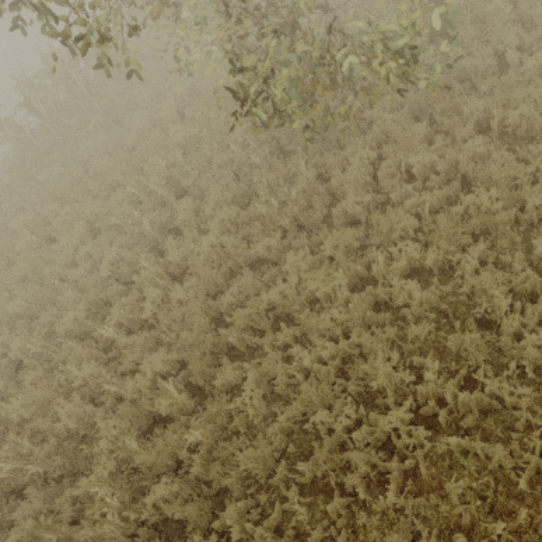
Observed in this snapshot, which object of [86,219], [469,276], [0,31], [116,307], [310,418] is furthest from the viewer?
[0,31]

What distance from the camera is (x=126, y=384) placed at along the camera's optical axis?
7.13 meters

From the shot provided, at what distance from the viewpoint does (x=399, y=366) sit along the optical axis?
5331mm

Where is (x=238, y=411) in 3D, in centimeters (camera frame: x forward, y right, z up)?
(645, -41, -200)

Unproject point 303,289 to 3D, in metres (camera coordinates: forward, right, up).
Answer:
(7.18, 0.56, -0.30)

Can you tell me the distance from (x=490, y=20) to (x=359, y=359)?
726 cm

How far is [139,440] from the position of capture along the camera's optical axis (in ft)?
21.1

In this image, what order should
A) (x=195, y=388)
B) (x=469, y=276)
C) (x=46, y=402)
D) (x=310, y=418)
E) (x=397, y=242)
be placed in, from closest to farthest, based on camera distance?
(x=469, y=276), (x=310, y=418), (x=397, y=242), (x=195, y=388), (x=46, y=402)

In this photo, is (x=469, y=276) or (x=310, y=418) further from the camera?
(x=310, y=418)

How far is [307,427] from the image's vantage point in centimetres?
545

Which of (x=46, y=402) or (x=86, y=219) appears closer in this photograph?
(x=46, y=402)

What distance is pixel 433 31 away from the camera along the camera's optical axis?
8.73m

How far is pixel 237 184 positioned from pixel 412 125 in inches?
147

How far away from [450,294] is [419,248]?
2.52 feet

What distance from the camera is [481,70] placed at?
7.59m

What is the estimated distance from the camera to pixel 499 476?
14.4 feet

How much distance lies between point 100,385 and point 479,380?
6.06 meters

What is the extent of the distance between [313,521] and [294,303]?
301 centimetres

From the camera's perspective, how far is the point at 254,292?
7527 mm

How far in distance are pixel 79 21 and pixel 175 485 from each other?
5.29m

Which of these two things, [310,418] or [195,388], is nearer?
[310,418]

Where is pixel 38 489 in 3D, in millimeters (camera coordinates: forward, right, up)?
(7040, -3348, -3224)

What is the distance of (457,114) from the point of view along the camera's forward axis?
774 centimetres
